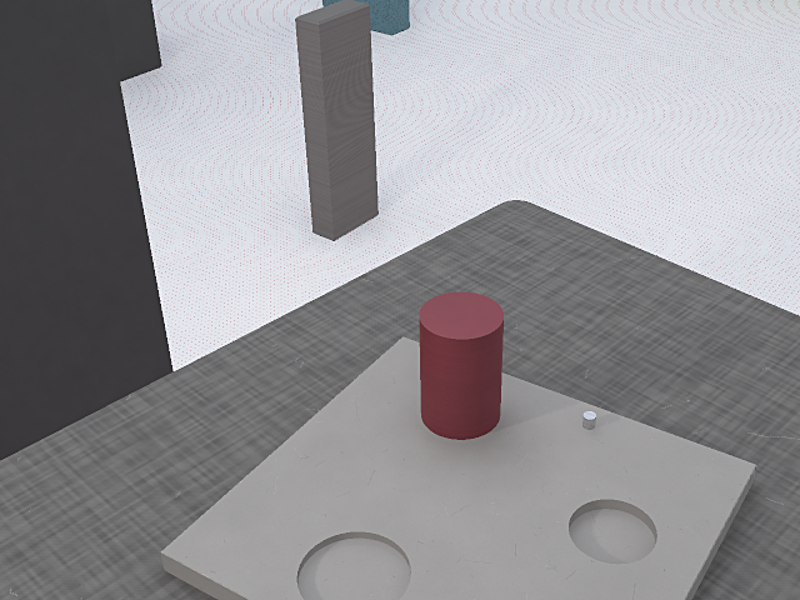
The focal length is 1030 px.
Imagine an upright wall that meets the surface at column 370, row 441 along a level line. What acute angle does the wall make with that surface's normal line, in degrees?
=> 0
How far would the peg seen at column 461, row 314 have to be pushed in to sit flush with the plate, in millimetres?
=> 64
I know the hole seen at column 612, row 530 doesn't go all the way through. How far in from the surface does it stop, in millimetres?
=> 6
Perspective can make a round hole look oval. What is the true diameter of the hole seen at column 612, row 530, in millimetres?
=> 41
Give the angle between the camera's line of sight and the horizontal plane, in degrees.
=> 33
